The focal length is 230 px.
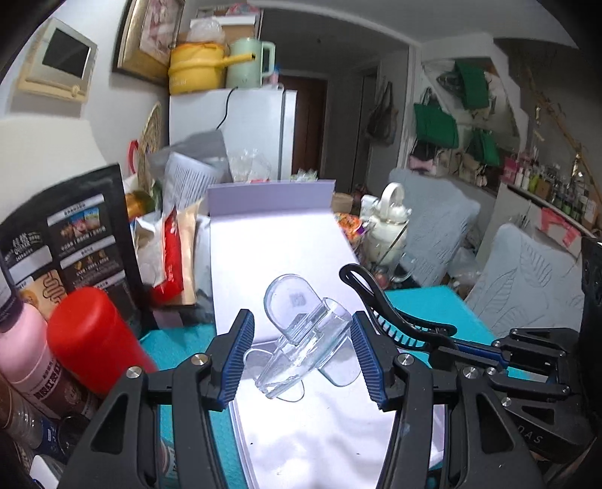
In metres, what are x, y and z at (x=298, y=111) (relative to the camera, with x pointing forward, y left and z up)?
(3.186, 0.022, 2.285)

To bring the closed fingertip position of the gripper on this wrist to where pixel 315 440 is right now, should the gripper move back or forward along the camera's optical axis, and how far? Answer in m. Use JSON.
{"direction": "forward", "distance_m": 0.071}

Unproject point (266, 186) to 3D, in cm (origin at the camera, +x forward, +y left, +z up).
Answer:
(36.6, 5.5, 11.3)

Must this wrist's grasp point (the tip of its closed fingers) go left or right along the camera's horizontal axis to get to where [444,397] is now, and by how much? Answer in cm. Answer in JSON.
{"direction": "right", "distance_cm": 5.3}

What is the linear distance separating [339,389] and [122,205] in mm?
365

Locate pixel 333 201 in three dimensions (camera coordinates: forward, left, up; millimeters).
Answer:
(739, -110, 173)

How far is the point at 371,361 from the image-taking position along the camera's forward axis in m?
0.079

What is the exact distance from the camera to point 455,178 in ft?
6.023

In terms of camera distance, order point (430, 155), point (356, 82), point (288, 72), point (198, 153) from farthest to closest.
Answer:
point (288, 72)
point (356, 82)
point (430, 155)
point (198, 153)

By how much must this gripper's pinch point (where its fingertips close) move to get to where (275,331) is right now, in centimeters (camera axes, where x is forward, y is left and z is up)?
(14.2, 2.9, -6.0)

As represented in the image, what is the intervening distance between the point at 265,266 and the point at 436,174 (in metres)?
1.943

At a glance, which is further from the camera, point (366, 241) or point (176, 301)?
point (366, 241)

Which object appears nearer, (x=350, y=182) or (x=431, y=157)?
(x=431, y=157)

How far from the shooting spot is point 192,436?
42mm

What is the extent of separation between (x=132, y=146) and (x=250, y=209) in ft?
1.810

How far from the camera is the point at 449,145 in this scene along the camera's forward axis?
4.694 feet

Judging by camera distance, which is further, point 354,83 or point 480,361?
point 354,83

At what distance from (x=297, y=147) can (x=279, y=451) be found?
387.1cm

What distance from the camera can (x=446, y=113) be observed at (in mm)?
1470

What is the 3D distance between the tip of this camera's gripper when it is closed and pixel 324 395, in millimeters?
195

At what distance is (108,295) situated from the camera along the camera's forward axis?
0.721 feet

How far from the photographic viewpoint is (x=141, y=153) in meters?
0.381

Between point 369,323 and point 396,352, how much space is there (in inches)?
0.89

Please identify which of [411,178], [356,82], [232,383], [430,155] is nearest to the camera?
[232,383]

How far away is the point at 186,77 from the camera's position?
1.900 ft

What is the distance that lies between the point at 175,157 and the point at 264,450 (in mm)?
522

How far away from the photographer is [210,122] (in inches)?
28.63
